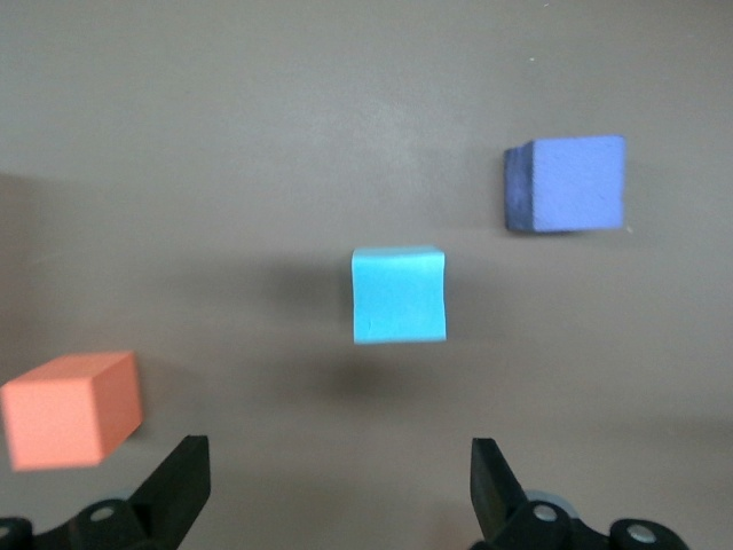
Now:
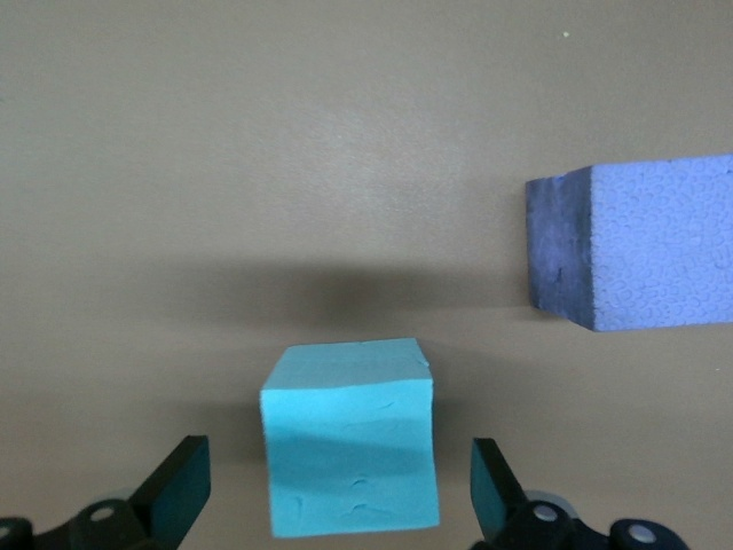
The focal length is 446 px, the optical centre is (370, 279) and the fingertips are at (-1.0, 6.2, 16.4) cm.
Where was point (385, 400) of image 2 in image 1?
[418, 266]
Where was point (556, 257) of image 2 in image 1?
[518, 194]
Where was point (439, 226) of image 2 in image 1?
[450, 176]
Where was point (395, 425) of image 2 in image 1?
[424, 280]
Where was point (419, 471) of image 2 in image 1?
[435, 306]
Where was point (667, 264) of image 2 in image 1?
[573, 194]
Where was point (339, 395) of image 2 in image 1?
[393, 262]
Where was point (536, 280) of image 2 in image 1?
[508, 210]
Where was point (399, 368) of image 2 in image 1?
[426, 251]
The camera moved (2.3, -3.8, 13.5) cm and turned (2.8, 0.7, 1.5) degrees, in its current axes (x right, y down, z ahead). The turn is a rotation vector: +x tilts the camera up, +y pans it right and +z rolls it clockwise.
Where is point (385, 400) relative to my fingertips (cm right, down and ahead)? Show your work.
In image 1: (418, 266)
Lens distortion: small
With the camera's turn undone = (418, 266) rotated by (-2.8, -0.7, -1.5) degrees = (412, 287)
Disparity in y = 287 − 400 = -113 px
Pixels from centre = 287 − 279 = 8 px
Depth = (focal length × move down − pixels from centre × move ahead) ÷ disparity = (446 × (-3.8) − 8 × 13.5) ÷ (-113) = (-1694.8 − 108) ÷ (-113) = -1802.8 ÷ (-113) = 16.0 cm
Right of the camera = (x − centre x) × depth ÷ focal length = (385 − 370) × 16.0 ÷ 446 = 0.5 cm
Down from the camera = (y − centre y) × depth ÷ focal length = (400 − 279) × 16.0 ÷ 446 = 4.3 cm
From the fingertips = (right, down, depth) − fingertips = (0.5, 4.3, 16.0) − (-1.0, 6.2, 16.4) = (1.5, -1.9, -0.4) cm
If I closed now, would that point be between the fingertips? no
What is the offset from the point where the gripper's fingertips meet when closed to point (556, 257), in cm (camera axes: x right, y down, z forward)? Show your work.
In image 1: (518, 194)
Lens distortion: small
With the camera's turn undone = (518, 194) rotated by (-2.8, -0.7, -1.5) degrees = (509, 213)
Disparity in x = 509 − 556 = -47 px
Pixels from centre = 509 − 370 = 139 px
Depth = (focal length × move right − pixels from centre × move ahead) ÷ disparity = (446 × 2.3 − 139 × 13.5) ÷ (-47) = (1025.8 − 1876.5) ÷ (-47) = -850.7 ÷ (-47) = 18.1 cm
Right of the camera = (x − centre x) × depth ÷ focal length = (556 − 370) × 18.1 ÷ 446 = 7.5 cm
Down from the camera = (y − centre y) × depth ÷ focal length = (257 − 279) × 18.1 ÷ 446 = -0.9 cm
From the fingertips = (right, down, depth) − fingertips = (7.5, -0.9, 18.1) − (-1.0, 6.2, 16.4) = (8.5, -7.1, 1.7) cm
If I closed now, would that point be between the fingertips? no
